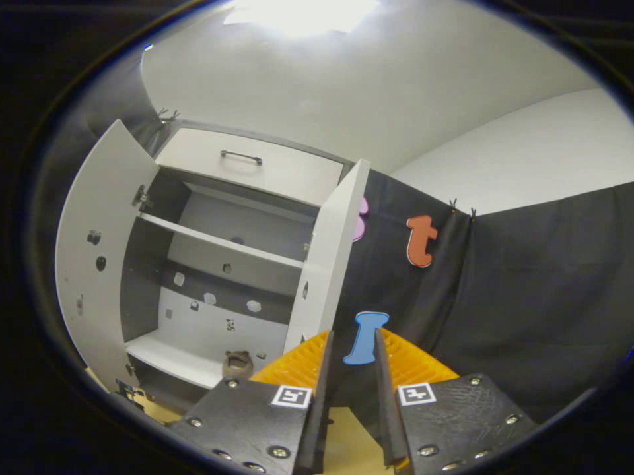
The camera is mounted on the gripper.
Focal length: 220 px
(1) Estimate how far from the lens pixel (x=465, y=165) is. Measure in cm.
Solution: About 139.1 centimeters.
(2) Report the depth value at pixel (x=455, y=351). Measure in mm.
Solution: About 711 millimeters.
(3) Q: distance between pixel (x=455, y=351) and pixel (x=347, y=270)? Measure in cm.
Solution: About 71.0 centimeters.
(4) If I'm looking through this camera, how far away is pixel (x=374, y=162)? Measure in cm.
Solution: About 241.9 centimeters.
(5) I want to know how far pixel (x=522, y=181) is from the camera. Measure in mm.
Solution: About 846 millimeters.
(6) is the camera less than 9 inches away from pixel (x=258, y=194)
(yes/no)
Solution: No.
